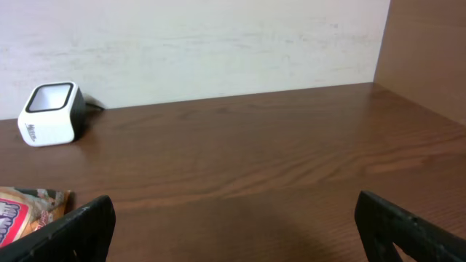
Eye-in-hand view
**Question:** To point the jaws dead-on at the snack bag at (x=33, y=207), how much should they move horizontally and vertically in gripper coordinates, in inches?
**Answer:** 8.7 inches left; 4.6 inches down

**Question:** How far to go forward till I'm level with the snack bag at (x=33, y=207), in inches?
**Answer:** 5.0 inches

